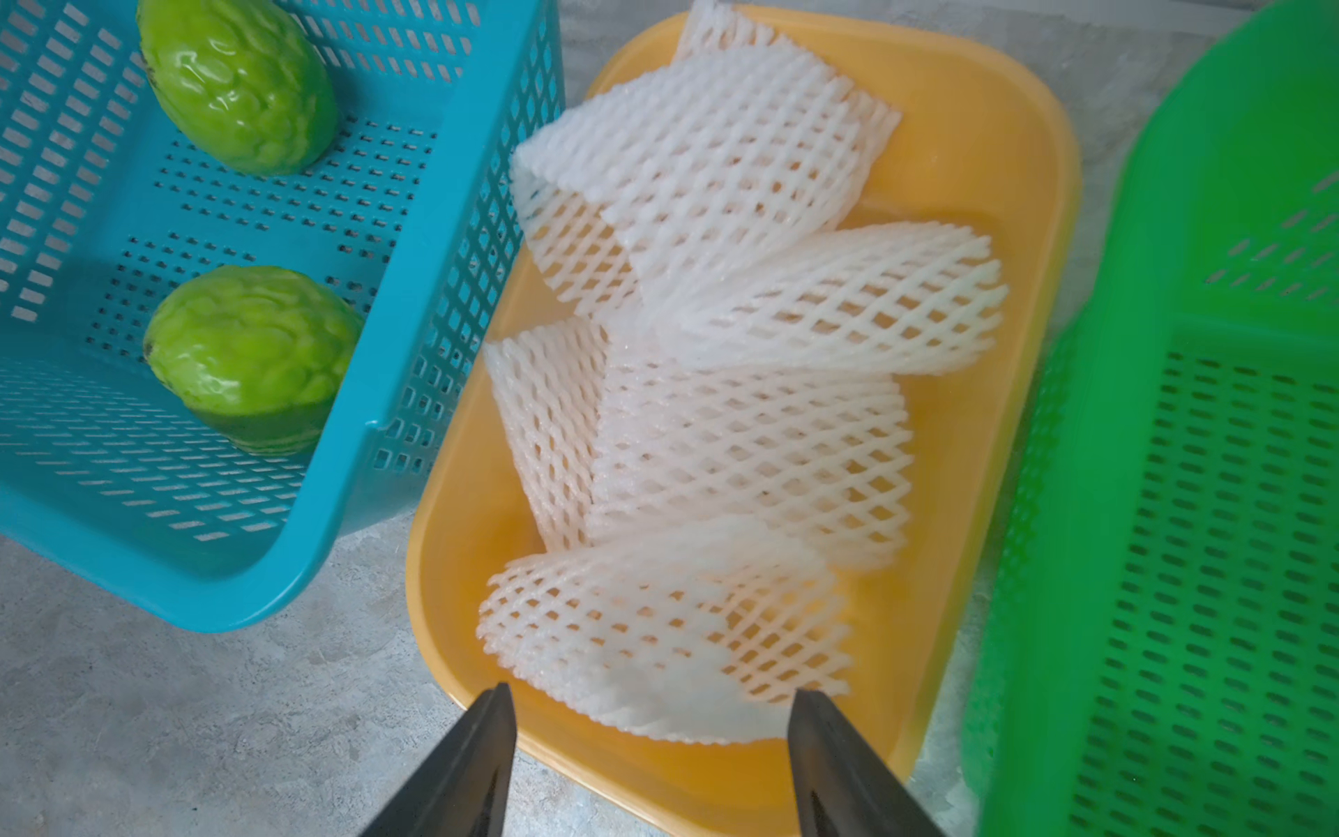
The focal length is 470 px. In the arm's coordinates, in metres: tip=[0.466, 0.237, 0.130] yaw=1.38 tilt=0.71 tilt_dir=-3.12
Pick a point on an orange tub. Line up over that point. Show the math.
Orange tub: at (978, 164)
Where the gripper would land: (678, 664)
Gap right in the image ≈ 0.105 m
Gap up in the image ≈ 0.155 m
Image right, in the arm's axes = (cos(yaw), sin(yaw)) = (cos(1.38), sin(1.38)) = (0.190, 0.982)
Image up, in the arm's axes = (-sin(yaw), cos(yaw)) = (-0.982, 0.190)
Move = gap right × image right + gap up × image up = 0.105 × (0.190, 0.982) + 0.155 × (-0.982, 0.190) = (-0.132, 0.133) m
New position = tip + move = (0.466, 0.237) + (-0.132, 0.133) = (0.334, 0.370) m
Length of the move = √((-0.132)² + 0.133²) = 0.187 m
Lined up to begin with (within 0.02 m)? 0.187 ≥ 0.02, so no
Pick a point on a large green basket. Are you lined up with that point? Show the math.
Large green basket: at (1160, 667)
Where the gripper would land: (678, 664)
Gap right in the image ≈ 0.165 m
Gap up in the image ≈ -0.004 m
Image right, in the arm's axes = (cos(yaw), sin(yaw)) = (cos(1.38), sin(1.38)) = (0.190, 0.982)
Image up, in the arm's axes = (-sin(yaw), cos(yaw)) = (-0.982, 0.190)
Move = gap right × image right + gap up × image up = 0.165 × (0.190, 0.982) + (-0.004) × (-0.982, 0.190) = (0.035, 0.161) m
New position = tip + move = (0.466, 0.237) + (0.035, 0.161) = (0.501, 0.398) m
Length of the move = √(0.035² + 0.161²) = 0.165 m
Lined up (within 0.02 m)? 0.165 ≥ 0.02, so no
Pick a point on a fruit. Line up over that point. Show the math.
Fruit: at (239, 79)
Where the gripper would land: (678, 664)
Gap right in the image ≈ -0.206 m
Gap up in the image ≈ 0.231 m
Image right, in the arm's axes = (cos(yaw), sin(yaw)) = (cos(1.38), sin(1.38)) = (0.190, 0.982)
Image up, in the arm's axes = (-sin(yaw), cos(yaw)) = (-0.982, 0.190)
Move = gap right × image right + gap up × image up = -0.206 × (0.190, 0.982) + 0.231 × (-0.982, 0.190) = (-0.266, -0.158) m
New position = tip + move = (0.466, 0.237) + (-0.266, -0.158) = (0.200, 0.079) m
Length of the move = √((-0.266)² + (-0.158)²) = 0.309 m
Lined up to begin with (within 0.02 m)? 0.309 ≥ 0.02, so no
